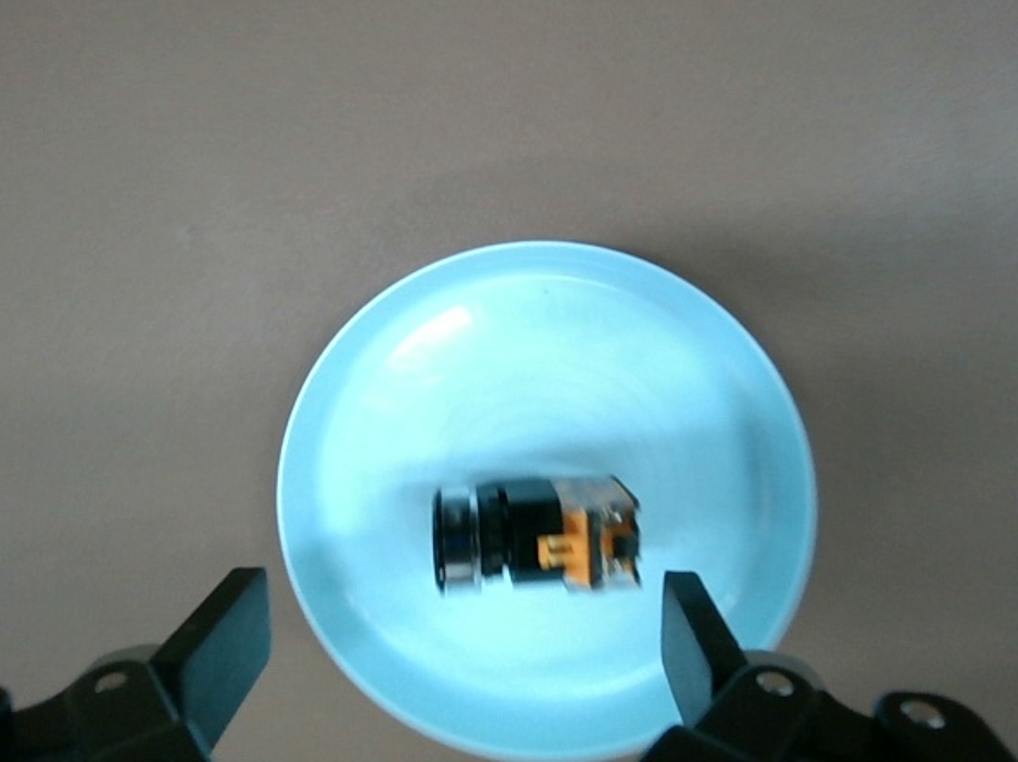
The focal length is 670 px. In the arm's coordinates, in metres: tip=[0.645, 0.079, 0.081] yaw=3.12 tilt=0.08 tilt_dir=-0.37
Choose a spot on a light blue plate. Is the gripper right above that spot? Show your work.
Light blue plate: at (527, 357)
Going straight down, the gripper lands at: (487, 540)
Gap right in the picture ≈ 0.012 m
Gap up in the picture ≈ 0.057 m
Picture right, in the arm's axes = (cos(yaw), sin(yaw)) = (cos(3.12), sin(3.12)) = (-1.000, 0.022)
Picture up, in the arm's axes = (-sin(yaw), cos(yaw)) = (-0.022, -1.000)
Move = gap right × picture right + gap up × picture up = 0.012 × (-1.000, 0.022) + 0.057 × (-0.022, -1.000) = (-0.013, -0.057) m
Goal = tip + move = (0.645, 0.079) + (-0.013, -0.057) = (0.632, 0.022) m
Length of the move = √((-0.013)² + (-0.057)²) = 0.058 m
Lined up (within 0.02 m)? 0.058 ≥ 0.02, so no
